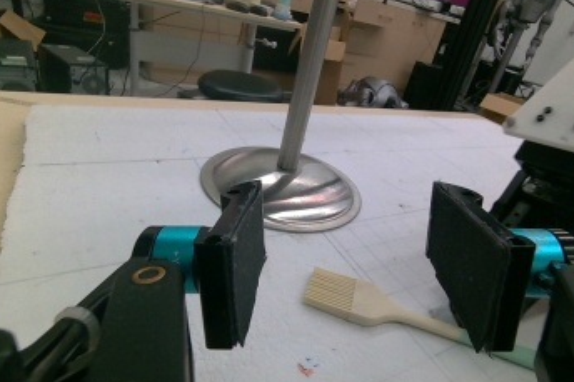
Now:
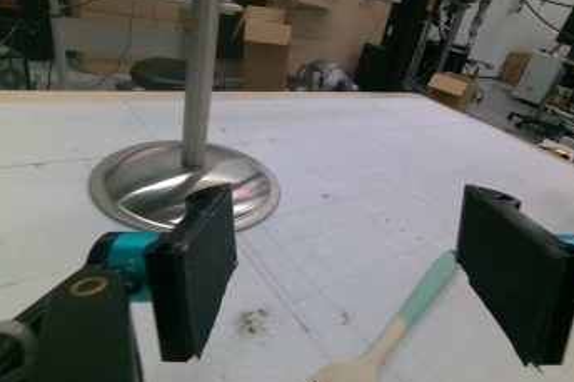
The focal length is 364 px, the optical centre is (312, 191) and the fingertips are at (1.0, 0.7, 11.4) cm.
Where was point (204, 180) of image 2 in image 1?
[294, 182]
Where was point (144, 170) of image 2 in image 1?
[244, 171]
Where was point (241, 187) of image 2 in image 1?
[327, 191]
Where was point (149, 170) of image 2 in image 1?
[249, 171]
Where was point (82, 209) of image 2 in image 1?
[199, 200]
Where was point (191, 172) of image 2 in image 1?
[283, 175]
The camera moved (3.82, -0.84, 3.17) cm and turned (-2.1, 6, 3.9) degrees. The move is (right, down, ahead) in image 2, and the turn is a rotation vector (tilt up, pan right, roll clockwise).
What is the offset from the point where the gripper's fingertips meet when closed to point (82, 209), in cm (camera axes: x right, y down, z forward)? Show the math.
Same point in image 1: (199, 200)
Lens distortion: small
With the camera's turn undone = (199, 200) rotated by (2.1, -6, -3.9) degrees = (156, 196)
Disparity in x = 156 − 82 = 74 px
Pixels from centre = 156 − 312 = -156 px
Depth = (focal length × move right − pixels from centre × move ahead) / disparity = (364 × 3.82 − (-156) × 3.17) / 74 = (1390.48 − (-494.52)) / 74 = 1885 / 74 = 25.5 cm
Right of the camera ≈ -16.3 cm
Down from the camera ≈ 1.3 cm
From the fingertips = (right, down, depth) − fingertips = (-16.3, 1.3, 25.5) − (1.0, 0.7, 11.4) = (-17.3, 0.6, 14.1) cm
Between the fingers? no
